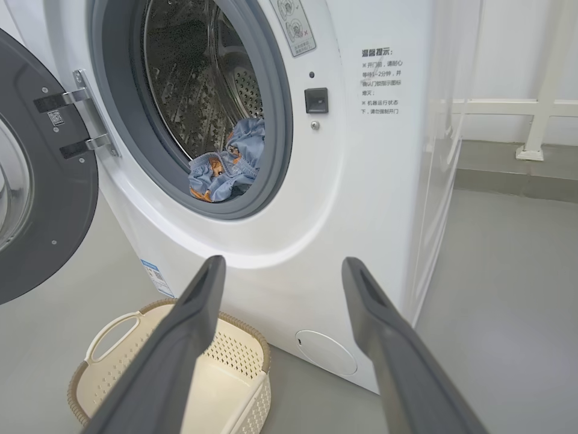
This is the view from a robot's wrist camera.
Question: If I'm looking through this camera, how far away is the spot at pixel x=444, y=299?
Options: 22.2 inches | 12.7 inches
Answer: 22.2 inches

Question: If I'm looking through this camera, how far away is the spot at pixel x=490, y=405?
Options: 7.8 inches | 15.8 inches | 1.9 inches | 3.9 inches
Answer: 15.8 inches

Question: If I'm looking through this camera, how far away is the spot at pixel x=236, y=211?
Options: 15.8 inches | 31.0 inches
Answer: 15.8 inches

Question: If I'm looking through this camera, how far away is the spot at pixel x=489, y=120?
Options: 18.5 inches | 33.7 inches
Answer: 33.7 inches

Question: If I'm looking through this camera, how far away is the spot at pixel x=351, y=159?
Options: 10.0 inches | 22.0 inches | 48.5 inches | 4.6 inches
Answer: 10.0 inches

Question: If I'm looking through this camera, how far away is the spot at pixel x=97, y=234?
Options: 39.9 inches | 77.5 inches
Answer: 39.9 inches

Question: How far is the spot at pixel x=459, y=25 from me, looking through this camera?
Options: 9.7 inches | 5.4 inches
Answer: 9.7 inches

